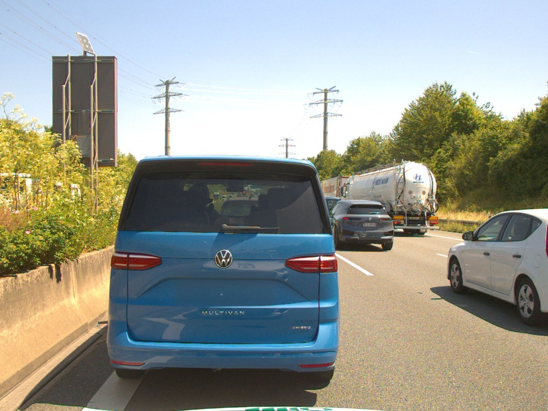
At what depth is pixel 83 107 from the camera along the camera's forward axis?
10.8 meters

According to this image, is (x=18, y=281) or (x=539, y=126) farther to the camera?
(x=539, y=126)

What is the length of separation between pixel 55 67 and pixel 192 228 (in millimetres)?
8193

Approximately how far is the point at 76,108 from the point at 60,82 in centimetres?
59

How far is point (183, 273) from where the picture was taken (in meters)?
4.05

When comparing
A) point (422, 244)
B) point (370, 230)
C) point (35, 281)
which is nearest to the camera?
point (35, 281)

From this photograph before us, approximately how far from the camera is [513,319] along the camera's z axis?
297 inches

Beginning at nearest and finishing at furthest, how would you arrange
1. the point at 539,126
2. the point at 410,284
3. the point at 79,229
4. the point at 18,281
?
the point at 18,281 < the point at 79,229 < the point at 410,284 < the point at 539,126

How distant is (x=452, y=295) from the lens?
9.62 m

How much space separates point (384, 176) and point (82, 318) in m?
26.7

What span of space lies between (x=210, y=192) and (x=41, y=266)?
2171 mm

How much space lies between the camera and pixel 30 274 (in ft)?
17.9

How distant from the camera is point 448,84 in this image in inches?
2636

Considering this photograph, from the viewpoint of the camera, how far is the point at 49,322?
5.69 m

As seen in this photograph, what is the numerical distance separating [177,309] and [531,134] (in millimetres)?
41918

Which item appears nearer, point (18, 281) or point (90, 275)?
point (18, 281)

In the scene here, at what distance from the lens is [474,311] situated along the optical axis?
26.7 ft

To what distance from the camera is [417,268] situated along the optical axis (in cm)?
1370

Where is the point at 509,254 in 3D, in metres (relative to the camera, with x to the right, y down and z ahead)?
(3.37, 0.67, 8.00)

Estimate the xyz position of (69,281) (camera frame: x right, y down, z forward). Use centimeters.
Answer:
(-242, 86, 646)

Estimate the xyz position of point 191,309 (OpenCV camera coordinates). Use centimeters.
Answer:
(-60, 72, 404)

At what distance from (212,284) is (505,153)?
42.7 m

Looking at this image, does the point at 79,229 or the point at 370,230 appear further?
the point at 370,230
